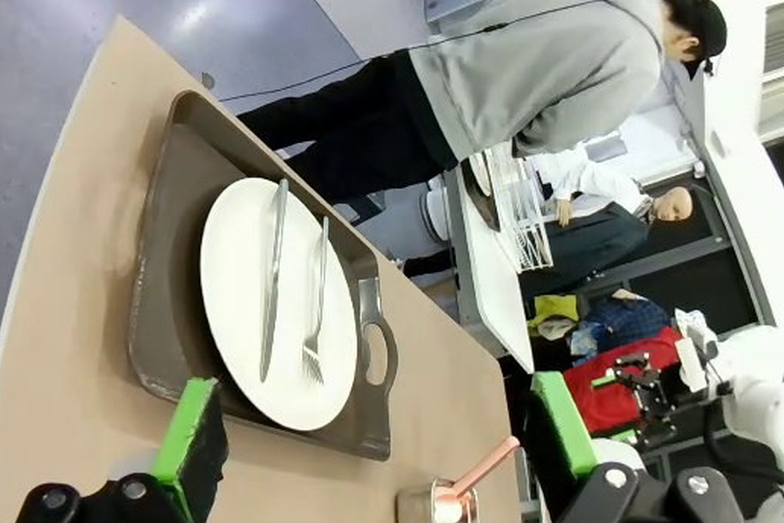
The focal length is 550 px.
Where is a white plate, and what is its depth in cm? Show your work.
Location: (239, 228)
Edge pixels: (246, 178), (309, 429)
Apparent size = sqrt((309 - 246)^2 + (429 - 178)^2) = 259 px
Real size: about 25.1 cm
Distance from the camera = focal length * real size / apparent size = 550 * 25.1 / 259 = 53.3 cm
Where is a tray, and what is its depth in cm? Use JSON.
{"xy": [205, 152], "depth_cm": 52.3}
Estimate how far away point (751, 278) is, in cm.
364.7
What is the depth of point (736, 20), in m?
2.88
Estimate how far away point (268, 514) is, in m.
0.44
